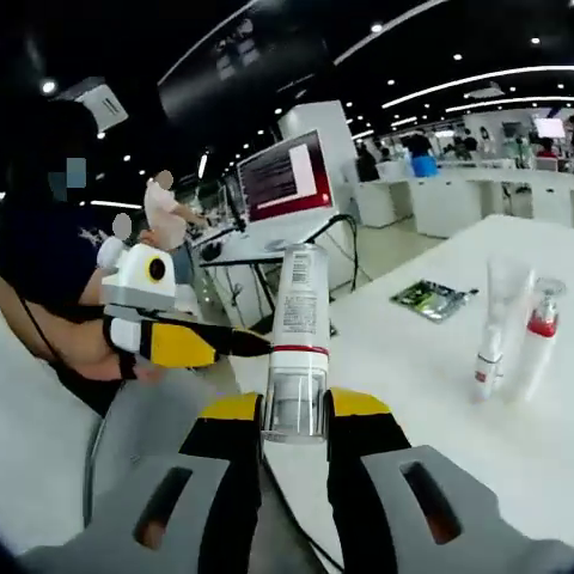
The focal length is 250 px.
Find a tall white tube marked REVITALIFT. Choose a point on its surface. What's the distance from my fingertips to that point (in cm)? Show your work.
Where the fingertips would meet: pixel (315, 385), depth ≈ 12.8 cm
Tall white tube marked REVITALIFT: pixel (294, 417), depth ≈ 9.3 cm
Forward = object depth - fingertip depth = 9.3 - 12.8 = -3.5 cm
Right of the fingertips ≈ -1.1 cm
Down from the fingertips ≈ 0.1 cm
Total distance = √(forward² + right² + down²) = √((-3.5)² + (-1.1)² + 0.1²) = 3.7 cm
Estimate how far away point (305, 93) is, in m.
3.747
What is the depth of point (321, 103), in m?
3.986
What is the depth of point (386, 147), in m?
4.521
